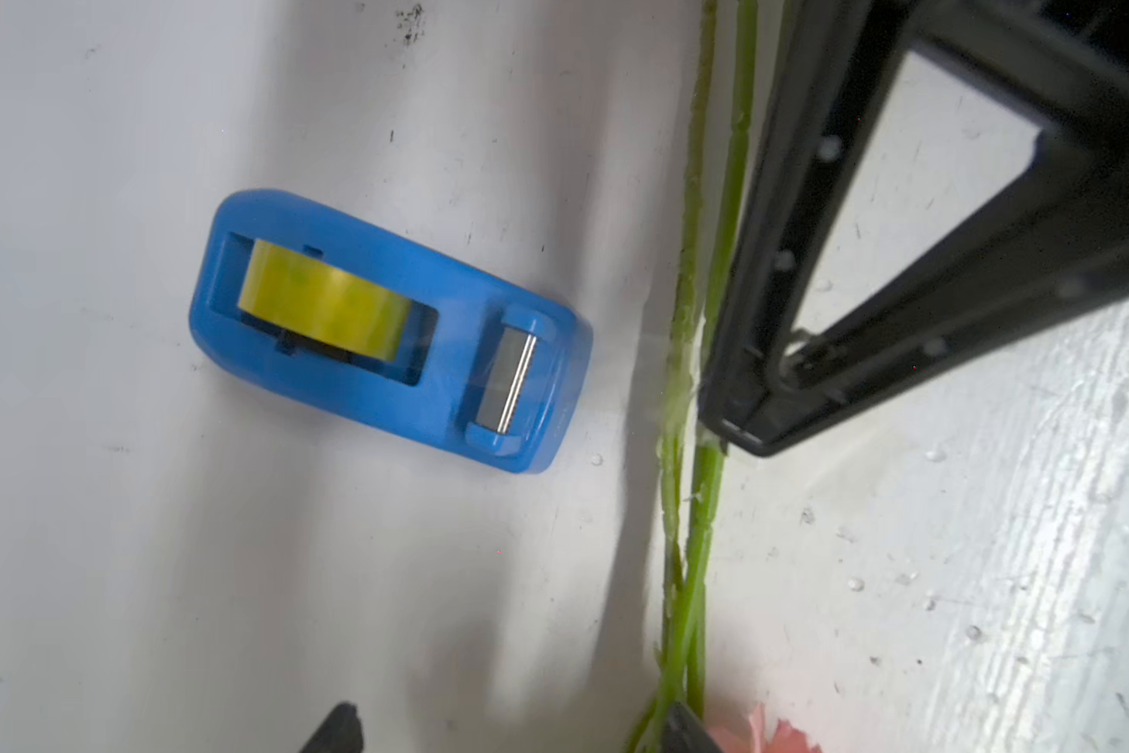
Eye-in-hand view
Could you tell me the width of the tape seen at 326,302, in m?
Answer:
0.019 metres
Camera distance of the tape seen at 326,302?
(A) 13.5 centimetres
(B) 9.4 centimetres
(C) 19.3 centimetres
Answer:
A
